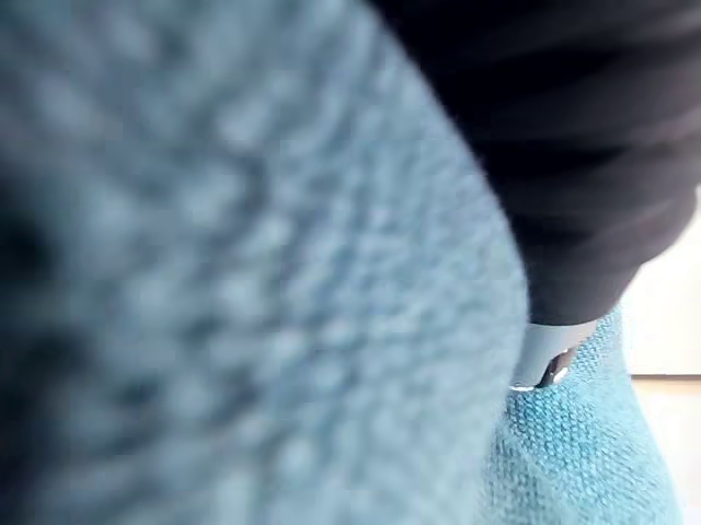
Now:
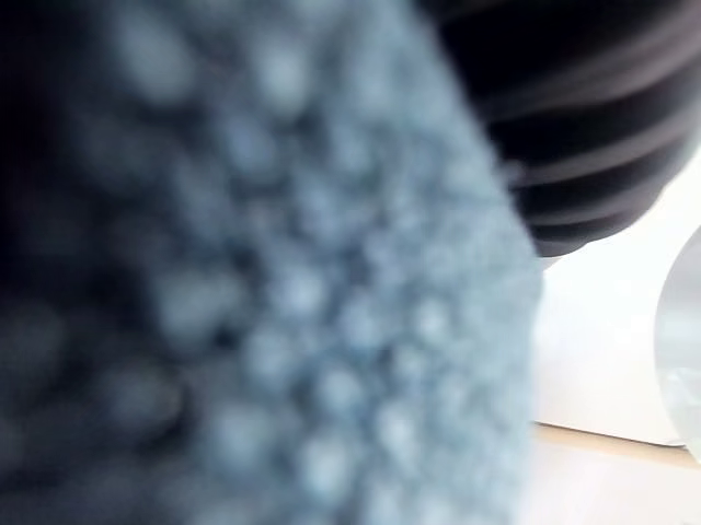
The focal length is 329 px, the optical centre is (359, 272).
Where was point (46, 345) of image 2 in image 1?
on the gripper
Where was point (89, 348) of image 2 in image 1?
on the gripper
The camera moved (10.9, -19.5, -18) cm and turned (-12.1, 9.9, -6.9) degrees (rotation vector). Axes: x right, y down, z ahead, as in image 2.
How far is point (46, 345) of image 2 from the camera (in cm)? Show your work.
Match in image 1: it moves with the camera, so can't triangulate
Depth ≈ 3.0 cm
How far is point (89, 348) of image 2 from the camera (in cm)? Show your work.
Match in image 1: it moves with the camera, so can't triangulate
Depth ≈ 3.2 cm
